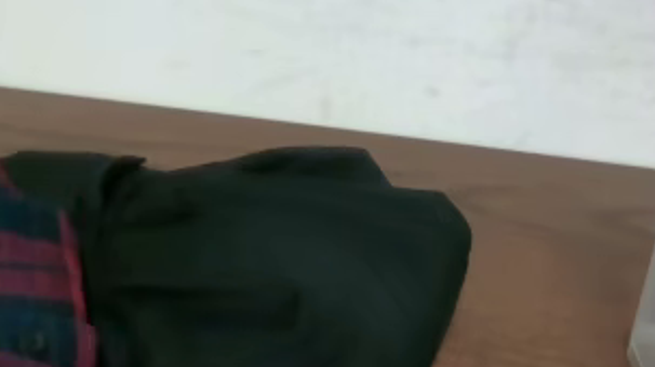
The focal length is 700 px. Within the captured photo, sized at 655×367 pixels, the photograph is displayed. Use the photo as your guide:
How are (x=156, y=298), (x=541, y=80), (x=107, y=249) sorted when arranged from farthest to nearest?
(x=541, y=80)
(x=107, y=249)
(x=156, y=298)

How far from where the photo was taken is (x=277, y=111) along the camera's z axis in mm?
624

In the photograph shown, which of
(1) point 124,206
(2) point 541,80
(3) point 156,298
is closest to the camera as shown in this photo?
(3) point 156,298

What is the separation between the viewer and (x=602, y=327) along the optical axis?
41.0 centimetres

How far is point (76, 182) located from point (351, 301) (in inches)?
6.57

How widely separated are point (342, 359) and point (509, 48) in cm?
35.6

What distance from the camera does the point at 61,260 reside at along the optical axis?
0.295m

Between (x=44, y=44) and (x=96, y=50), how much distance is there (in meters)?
0.048

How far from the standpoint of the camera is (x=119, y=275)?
0.324m

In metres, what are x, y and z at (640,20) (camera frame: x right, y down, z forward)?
(0.240, -0.124, 0.556)

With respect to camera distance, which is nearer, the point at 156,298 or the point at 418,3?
the point at 156,298

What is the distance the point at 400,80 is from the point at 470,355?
0.941ft

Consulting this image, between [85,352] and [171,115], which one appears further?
[171,115]

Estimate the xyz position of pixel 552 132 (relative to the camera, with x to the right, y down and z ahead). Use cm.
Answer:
(19.0, -4.2, 60.6)

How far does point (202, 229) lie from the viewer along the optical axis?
0.362m

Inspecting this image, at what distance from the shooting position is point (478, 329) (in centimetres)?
39.5

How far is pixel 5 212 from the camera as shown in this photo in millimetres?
289

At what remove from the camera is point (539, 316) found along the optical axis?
412 mm

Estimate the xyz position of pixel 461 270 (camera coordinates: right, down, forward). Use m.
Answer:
(0.074, 0.049, 0.394)

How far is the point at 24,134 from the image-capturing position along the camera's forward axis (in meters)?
0.560

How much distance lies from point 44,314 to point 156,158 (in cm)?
28.2

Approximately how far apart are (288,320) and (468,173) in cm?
29.7

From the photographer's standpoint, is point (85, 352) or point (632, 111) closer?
point (85, 352)
